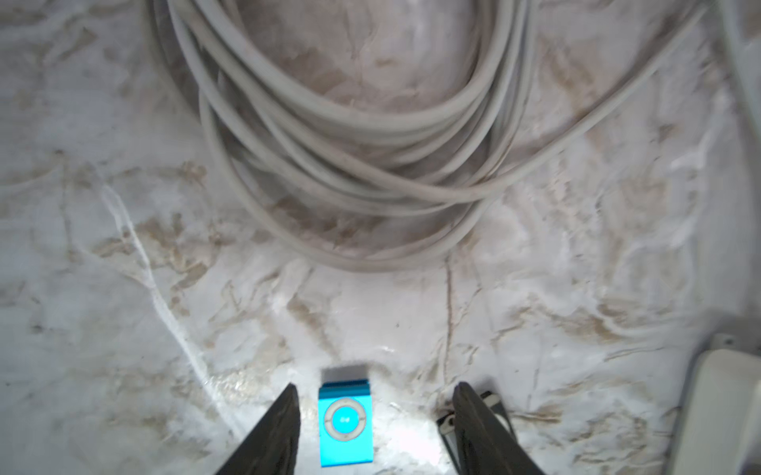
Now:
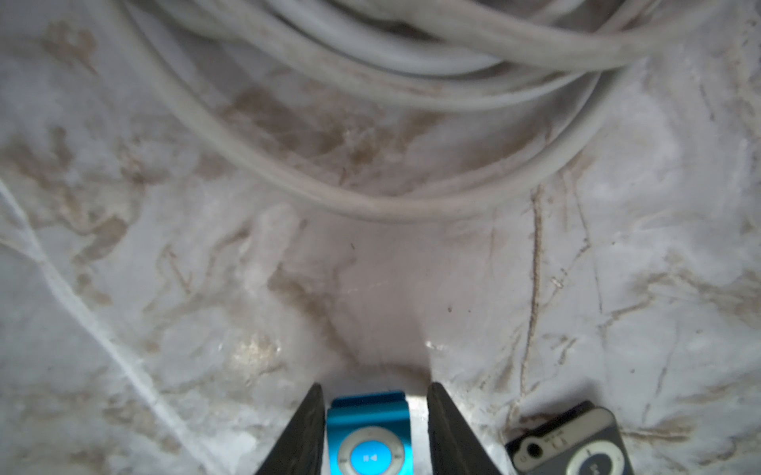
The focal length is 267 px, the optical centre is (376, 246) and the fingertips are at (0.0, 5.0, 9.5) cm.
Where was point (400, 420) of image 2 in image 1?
[365, 395]
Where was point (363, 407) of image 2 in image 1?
[341, 387]
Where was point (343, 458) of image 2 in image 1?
[327, 419]
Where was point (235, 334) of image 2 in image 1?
[264, 337]
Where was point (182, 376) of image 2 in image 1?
[227, 364]
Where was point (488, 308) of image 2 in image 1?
[421, 325]
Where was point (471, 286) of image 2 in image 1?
[410, 311]
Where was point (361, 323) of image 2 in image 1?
[343, 332]
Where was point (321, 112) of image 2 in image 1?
[325, 209]
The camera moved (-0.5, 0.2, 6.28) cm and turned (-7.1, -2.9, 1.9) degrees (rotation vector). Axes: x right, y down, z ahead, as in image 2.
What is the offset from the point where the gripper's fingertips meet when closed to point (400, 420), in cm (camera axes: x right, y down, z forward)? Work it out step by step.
Match in image 1: (365, 395)
Lens distortion: small
Corrected for the turn = (365, 395) rotated by (7.1, 2.9, -1.9) degrees = (383, 354)
Parallax in y = 354 - 420 = -66 px
Pixels from centre = 354 - 246 = 108 px
Depth = (focal length × move down - pixels from centre × move ahead) / parallax = (267 × 0.2 - 108 × 6.28) / (-66) = (53.4 - 678.24) / (-66) = -624.84 / (-66) = 9.5 cm
Right of the camera ≈ 0.9 cm
Down from the camera ≈ 5.7 cm
Offset = (right, down, depth) - fingertips = (0.9, 5.7, 9.5) - (0.0, 5.0, 9.5) = (0.9, 0.7, 0.0) cm
Would closing now pinch that exact spot? yes
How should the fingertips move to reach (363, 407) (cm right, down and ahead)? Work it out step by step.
Match in image 1: (341, 387)
Lens distortion: small
Corrected for the turn = (341, 387) rotated by (7.1, 2.9, -1.9) degrees = (360, 347)
Parallax in y = 347 - 407 = -60 px
Pixels from centre = 347 - 246 = 101 px
Depth = (focal length × move down - pixels from centre × move ahead) / parallax = (267 × 0.2 - 101 × 6.28) / (-60) = (53.4 - 634.28) / (-60) = -580.88 / (-60) = 9.7 cm
Right of the camera ≈ -0.5 cm
Down from the camera ≈ 5.5 cm
Offset = (right, down, depth) - fingertips = (-0.5, 5.5, 9.7) - (0.0, 5.0, 9.5) = (-0.5, 0.5, 0.2) cm
Would closing now pinch that exact spot? yes
